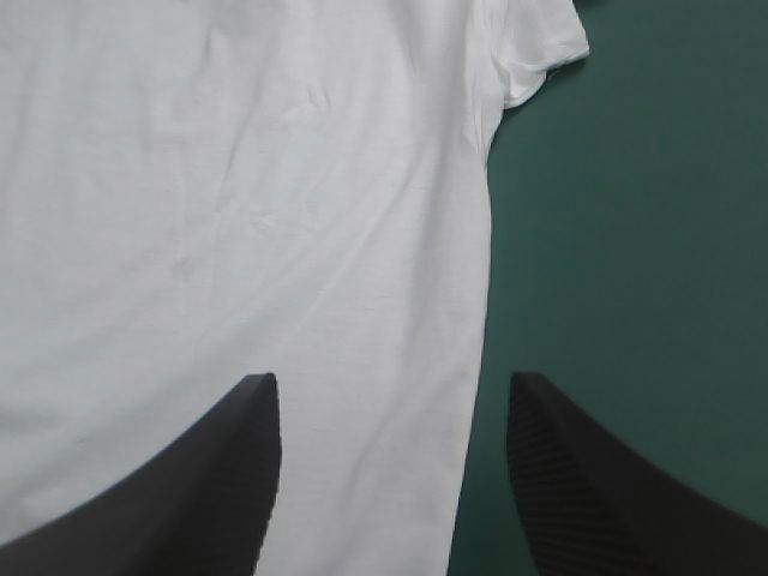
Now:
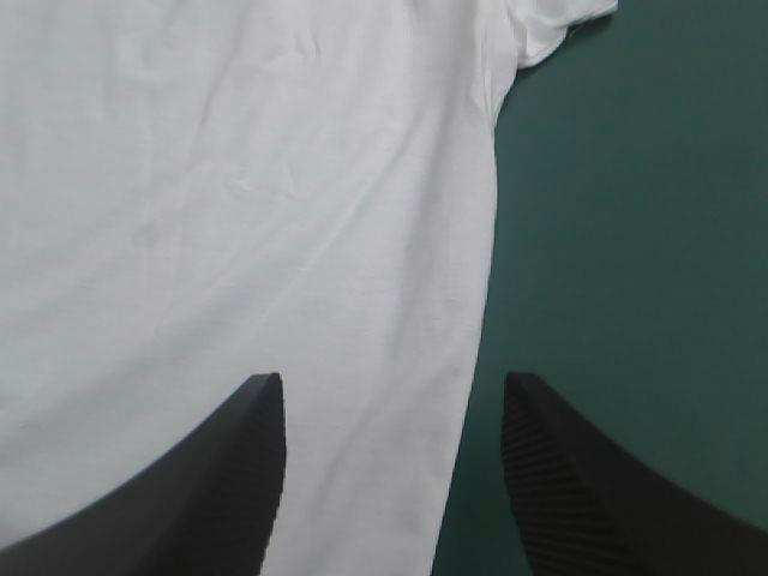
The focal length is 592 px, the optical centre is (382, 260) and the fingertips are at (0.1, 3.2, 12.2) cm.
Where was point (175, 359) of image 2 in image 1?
[212, 377]
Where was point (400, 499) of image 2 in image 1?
[418, 492]
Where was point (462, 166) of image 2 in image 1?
[459, 196]
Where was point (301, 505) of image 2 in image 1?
[331, 500]
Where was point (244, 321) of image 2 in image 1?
[272, 340]
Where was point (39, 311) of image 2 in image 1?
[87, 340]
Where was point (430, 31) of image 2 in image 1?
[426, 80]
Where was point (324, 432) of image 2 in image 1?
[348, 435]
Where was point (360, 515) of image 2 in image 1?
[383, 507]
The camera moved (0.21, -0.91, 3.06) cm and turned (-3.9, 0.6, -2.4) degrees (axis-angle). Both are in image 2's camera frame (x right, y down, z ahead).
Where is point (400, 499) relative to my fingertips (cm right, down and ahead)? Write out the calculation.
In image 1: (418, 492)
Lens distortion: small
With the camera's turn undone = (418, 492) rotated by (3.9, -0.6, 2.4) degrees = (402, 448)
Disparity in y = 448 - 499 = -51 px
Pixels from centre = 448 - 260 = 188 px
Depth = (focal length × move down - pixels from centre × move ahead) / disparity = (592 × (-0.91) - 188 × 3.06) / (-51) = (-538.72 - 575.28) / (-51) = -1114 / (-51) = 21.8 cm
Right of the camera = (x - centre x) × depth / focal length = (400 - 382) × 21.8 / 592 = 0.7 cm
Down from the camera = (y - centre y) × depth / focal length = (499 - 260) × 21.8 / 592 = 8.8 cm
Offset = (right, down, depth) - fingertips = (0.7, 8.8, 21.8) - (0.1, 3.2, 12.2) = (0.6, 5.6, 9.6) cm
Between the fingers? no
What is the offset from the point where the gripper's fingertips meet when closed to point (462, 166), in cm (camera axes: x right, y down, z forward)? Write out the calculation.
In image 1: (459, 196)
Lens distortion: small
With the camera's turn undone = (459, 196) rotated by (3.9, -0.6, 2.4) degrees = (457, 158)
Disparity in y = 158 - 166 = -8 px, too small to triangulate
Depth ≈ 25.8 cm
Right of the camera = (x - centre x) × depth / focal length = (462 - 382) × 25.8 / 592 = 3.5 cm
Down from the camera = (y - centre y) × depth / focal length = (166 - 260) × 25.8 / 592 = -4.1 cm
Offset = (right, down, depth) - fingertips = (3.5, -4.1, 25.8) - (0.1, 3.2, 12.2) = (3.4, -7.3, 13.6) cm
Between the fingers? no
